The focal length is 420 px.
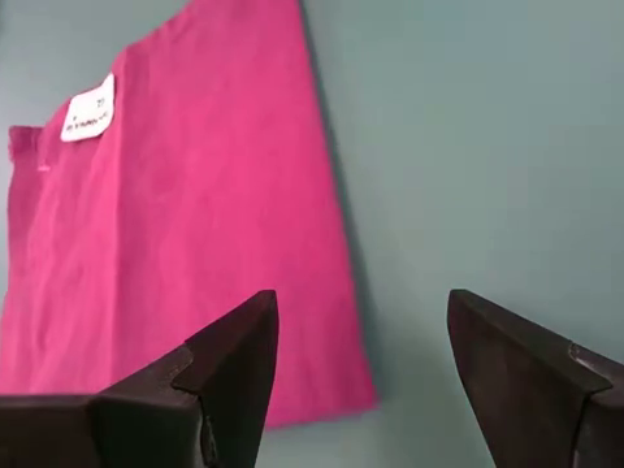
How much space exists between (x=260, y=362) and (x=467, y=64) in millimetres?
134

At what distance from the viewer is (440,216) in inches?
5.46

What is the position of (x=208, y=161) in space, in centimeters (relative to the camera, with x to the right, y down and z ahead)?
(-5.2, -3.7, 21.6)

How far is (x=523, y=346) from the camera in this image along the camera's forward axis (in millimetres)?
72

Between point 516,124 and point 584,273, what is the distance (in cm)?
5.4

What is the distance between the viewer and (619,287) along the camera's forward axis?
103mm

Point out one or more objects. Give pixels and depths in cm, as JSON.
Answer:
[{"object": "tag", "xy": [89, 107], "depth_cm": 29.2}]

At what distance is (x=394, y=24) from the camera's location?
189mm

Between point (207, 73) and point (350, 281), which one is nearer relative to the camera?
point (350, 281)

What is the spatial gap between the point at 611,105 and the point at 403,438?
115 millimetres

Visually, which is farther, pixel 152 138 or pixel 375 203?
pixel 152 138

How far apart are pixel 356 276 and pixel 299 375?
0.040m

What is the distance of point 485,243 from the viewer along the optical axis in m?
0.126

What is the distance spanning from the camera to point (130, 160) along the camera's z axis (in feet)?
0.798

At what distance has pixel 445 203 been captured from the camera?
140 millimetres

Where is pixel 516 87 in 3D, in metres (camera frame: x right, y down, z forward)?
(0.070, -0.050, 0.141)

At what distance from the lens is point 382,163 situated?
0.529 ft

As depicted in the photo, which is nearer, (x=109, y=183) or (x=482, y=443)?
(x=482, y=443)
